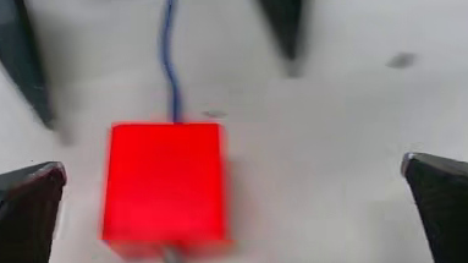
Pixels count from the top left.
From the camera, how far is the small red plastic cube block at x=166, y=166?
11.6 cm
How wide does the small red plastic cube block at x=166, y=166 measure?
2.8 cm
